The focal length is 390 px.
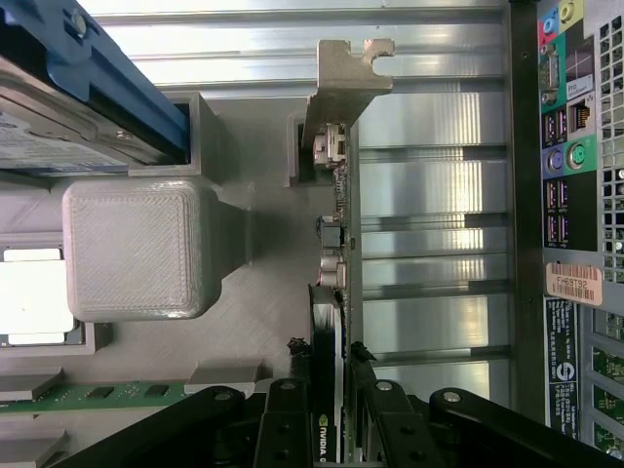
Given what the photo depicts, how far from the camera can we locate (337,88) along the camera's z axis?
95 mm

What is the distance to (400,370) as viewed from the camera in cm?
22.6

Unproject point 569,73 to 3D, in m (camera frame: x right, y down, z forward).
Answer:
(0.126, -0.080, 0.184)

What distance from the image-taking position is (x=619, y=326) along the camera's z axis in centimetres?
19.3

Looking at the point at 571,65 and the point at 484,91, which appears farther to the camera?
the point at 484,91

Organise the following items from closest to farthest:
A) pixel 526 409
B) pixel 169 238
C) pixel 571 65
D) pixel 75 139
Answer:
pixel 169 238
pixel 75 139
pixel 571 65
pixel 526 409

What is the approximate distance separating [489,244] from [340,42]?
17.2 centimetres

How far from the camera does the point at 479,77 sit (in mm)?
222

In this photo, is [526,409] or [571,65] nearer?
[571,65]

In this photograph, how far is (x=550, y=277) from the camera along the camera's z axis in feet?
0.672

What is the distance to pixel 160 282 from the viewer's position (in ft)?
0.241

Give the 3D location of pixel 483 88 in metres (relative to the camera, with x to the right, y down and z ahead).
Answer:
(0.101, -0.088, 0.223)

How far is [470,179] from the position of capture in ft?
0.735

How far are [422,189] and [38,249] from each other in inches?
8.34

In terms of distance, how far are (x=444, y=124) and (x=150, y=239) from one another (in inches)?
7.72

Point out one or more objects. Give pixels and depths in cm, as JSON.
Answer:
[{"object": "silver bracket", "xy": [343, 84], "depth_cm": 9.5}, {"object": "gpu", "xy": [333, 283], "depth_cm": 14.6}]

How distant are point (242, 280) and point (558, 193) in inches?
6.86

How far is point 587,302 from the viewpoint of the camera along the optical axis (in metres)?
0.180
